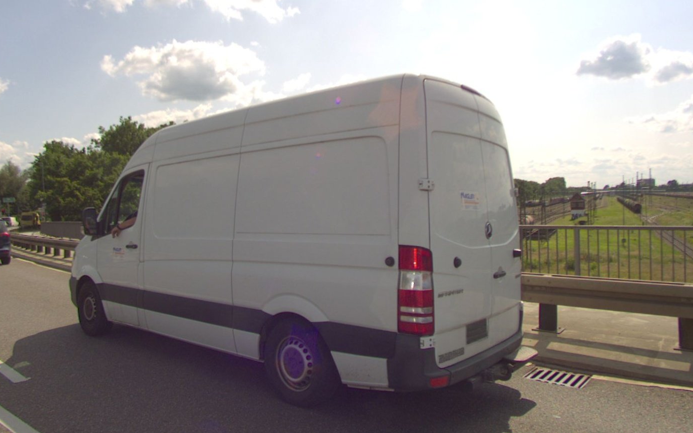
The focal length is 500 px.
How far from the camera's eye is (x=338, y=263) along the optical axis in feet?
12.0

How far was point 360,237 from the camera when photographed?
11.8 ft

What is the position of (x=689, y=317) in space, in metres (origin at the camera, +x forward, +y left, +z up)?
(5.10, -3.20, -0.92)

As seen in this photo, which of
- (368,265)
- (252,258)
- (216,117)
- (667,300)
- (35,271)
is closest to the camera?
(368,265)

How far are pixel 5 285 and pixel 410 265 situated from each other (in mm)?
11631

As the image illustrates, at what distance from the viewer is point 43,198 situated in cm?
5567

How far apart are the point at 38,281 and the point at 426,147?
1210 centimetres

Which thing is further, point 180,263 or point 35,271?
point 35,271

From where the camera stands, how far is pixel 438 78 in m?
3.39

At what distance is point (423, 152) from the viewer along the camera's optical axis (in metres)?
3.37

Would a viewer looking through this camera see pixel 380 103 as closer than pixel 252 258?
Yes

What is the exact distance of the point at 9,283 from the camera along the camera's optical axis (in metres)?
11.4

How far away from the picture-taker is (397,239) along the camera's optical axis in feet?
11.1

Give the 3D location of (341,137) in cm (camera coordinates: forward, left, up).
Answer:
(375, 4, 57)

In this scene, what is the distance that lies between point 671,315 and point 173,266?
15.9 ft

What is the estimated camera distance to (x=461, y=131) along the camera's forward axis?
314 cm

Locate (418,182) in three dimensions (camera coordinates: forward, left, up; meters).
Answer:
(3.36, -0.47, 0.22)

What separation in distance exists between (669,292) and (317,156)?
370cm

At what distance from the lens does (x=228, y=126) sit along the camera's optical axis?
4.62 meters

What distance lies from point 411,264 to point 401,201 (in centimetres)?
41

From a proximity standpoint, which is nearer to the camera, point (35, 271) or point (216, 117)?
point (216, 117)

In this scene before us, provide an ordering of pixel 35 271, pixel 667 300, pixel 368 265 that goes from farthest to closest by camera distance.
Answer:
pixel 35 271
pixel 667 300
pixel 368 265

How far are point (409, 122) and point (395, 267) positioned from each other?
952 millimetres
